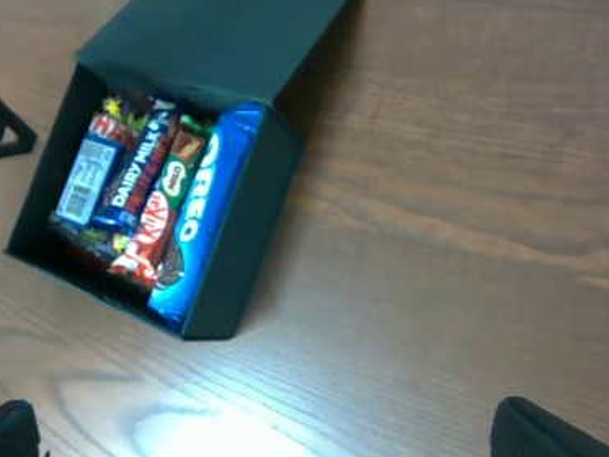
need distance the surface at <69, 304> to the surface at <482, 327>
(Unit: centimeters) Around 37.5 cm
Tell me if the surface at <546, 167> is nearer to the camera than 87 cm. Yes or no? Yes
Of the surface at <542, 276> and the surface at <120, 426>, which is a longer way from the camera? The surface at <120, 426>
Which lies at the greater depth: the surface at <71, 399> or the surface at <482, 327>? The surface at <71, 399>
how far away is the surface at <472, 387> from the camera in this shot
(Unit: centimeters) Around 37.9 cm
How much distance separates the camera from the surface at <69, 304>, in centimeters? Around 50.2 cm
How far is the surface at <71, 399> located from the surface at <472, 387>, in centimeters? Around 35.8 cm
